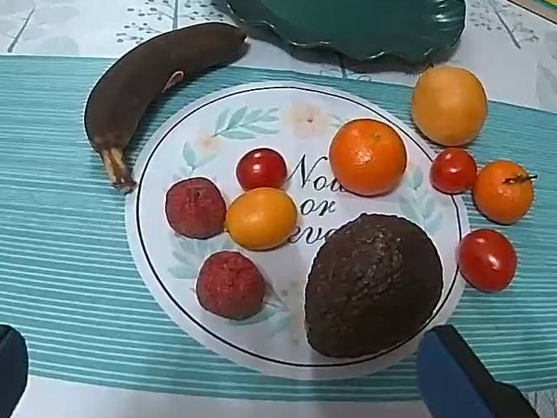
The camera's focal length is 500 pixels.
[request] Looking at the picture, would you say the mandarin is left or right of the white printed plate at x=213, y=343?
A. right B. left
[reply] A
[request] i want the mandarin at x=503, y=191 where the dark avocado at x=372, y=289 is. how far left/right, up/down and forward/back in camera terms?
A. left by 10.4 cm, up by 4.1 cm, back by 6.2 cm B. left by 10.4 cm, down by 4.1 cm, back by 6.2 cm C. right by 10.4 cm, down by 4.1 cm, back by 6.2 cm D. right by 10.4 cm, up by 4.1 cm, back by 6.2 cm
[reply] B
[request] Would the small orange fruit at x=262, y=217 turn out narrow enough for fingers spreading to 6 cm?
A. No B. Yes
[reply] B
